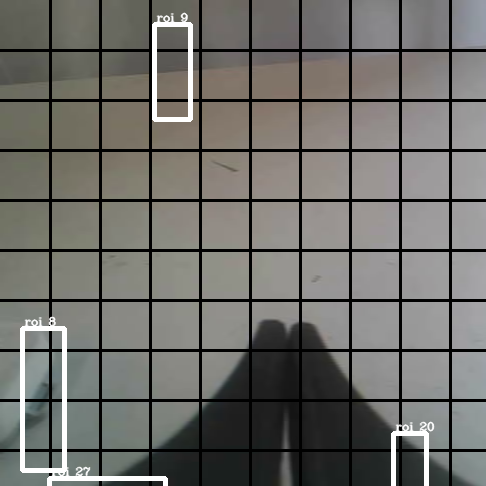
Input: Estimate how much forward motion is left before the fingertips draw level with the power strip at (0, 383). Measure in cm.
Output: 10 cm.
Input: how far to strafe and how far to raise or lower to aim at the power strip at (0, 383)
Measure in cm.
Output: 14 cm left, 9 cm down.
